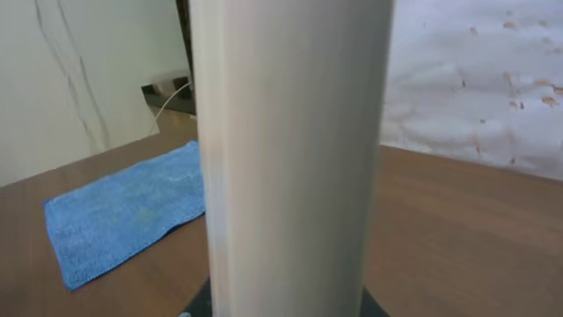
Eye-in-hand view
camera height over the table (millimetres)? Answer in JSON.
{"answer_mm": 223}
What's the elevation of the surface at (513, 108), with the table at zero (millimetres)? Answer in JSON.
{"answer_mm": 81}
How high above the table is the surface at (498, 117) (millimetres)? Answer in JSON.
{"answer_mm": 68}
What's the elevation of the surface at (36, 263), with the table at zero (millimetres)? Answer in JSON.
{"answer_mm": 0}
